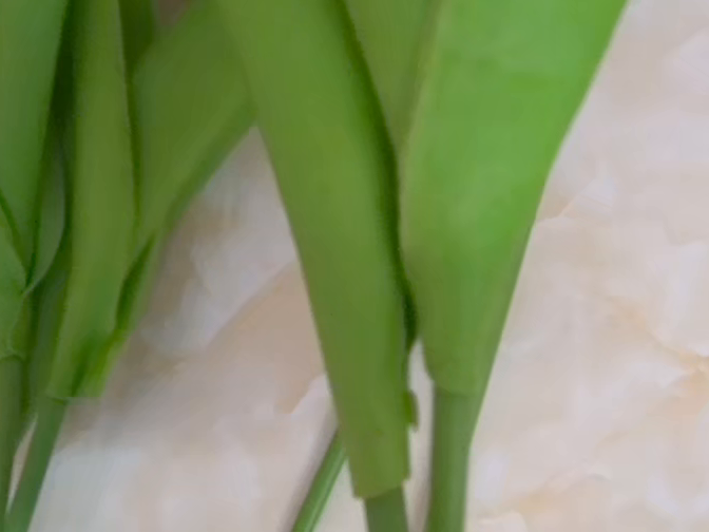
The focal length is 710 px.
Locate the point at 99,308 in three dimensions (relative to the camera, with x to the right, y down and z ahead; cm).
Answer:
(-5.2, 0.9, 15.2)

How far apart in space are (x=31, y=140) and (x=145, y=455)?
0.067 metres

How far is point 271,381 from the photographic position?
16.7 centimetres

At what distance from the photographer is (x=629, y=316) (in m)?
0.162

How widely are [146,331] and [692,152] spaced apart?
134 mm

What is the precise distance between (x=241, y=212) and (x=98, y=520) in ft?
0.248

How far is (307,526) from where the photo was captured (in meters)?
0.159

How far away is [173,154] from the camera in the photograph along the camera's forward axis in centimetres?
15.4

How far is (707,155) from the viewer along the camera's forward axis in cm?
16.5

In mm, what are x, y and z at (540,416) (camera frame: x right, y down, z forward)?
(44, 33, 160)

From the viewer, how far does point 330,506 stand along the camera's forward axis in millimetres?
162

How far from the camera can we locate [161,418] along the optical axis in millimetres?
168

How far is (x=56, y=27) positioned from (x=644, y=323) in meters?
0.134

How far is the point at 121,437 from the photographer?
0.169 metres

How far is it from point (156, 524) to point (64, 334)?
0.154ft

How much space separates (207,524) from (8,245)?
70 millimetres

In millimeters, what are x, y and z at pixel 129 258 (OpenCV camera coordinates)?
(-45, 0, 152)

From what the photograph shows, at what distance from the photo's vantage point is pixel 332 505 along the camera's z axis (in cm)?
16.2
